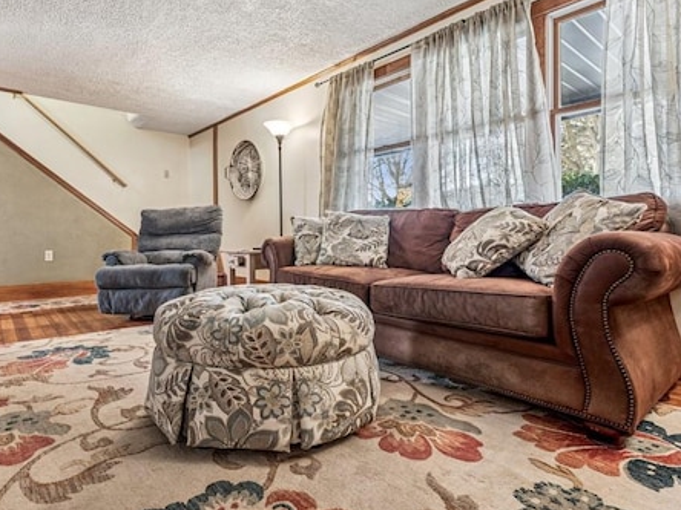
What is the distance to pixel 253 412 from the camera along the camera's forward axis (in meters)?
1.26

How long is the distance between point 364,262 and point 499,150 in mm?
1055

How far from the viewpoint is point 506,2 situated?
2.68 m

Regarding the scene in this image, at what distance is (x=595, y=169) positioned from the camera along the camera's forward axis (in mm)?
2536

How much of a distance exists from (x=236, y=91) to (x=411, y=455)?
3.98m

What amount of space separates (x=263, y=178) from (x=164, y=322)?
366cm

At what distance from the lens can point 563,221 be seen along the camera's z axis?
6.62ft

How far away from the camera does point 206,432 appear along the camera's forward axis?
1.26 metres

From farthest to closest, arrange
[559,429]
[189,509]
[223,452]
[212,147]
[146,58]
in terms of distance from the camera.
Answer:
[212,147], [146,58], [559,429], [223,452], [189,509]

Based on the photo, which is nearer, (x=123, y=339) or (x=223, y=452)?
(x=223, y=452)

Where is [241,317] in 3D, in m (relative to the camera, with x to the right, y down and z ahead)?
(-0.30, 0.19, 1.29)

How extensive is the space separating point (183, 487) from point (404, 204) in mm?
2770

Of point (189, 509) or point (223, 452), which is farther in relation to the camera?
point (223, 452)

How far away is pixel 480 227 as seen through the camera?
7.39ft

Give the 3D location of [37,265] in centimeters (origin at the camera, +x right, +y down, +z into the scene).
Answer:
(-329, 12, 436)

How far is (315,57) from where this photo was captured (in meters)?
3.62

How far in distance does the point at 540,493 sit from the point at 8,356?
2.59 meters

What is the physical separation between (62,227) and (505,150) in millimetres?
4483

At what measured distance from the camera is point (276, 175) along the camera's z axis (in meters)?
4.64

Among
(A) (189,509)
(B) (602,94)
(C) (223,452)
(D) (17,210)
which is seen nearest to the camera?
(A) (189,509)

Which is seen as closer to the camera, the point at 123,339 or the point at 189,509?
the point at 189,509

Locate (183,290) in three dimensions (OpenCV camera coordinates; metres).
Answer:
(-1.23, 0.27, 3.24)

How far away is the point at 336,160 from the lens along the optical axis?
3.72m
